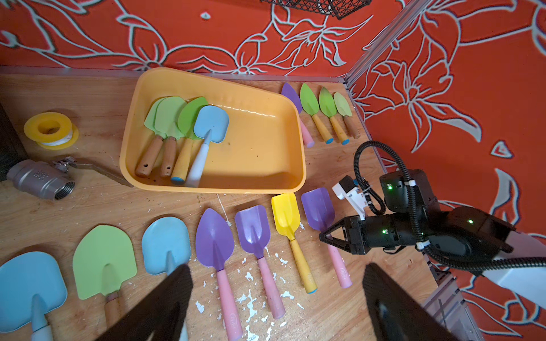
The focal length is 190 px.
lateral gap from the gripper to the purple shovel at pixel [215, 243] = 4.8 inches to the left.
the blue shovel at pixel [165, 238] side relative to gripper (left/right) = Left.
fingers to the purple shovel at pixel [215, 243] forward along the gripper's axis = 8.3 inches.
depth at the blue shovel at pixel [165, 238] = 13.6 inches.
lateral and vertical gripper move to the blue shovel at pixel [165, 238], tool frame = 7.9 inches to the left, 7.1 inches down.
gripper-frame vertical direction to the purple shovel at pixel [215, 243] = Down.
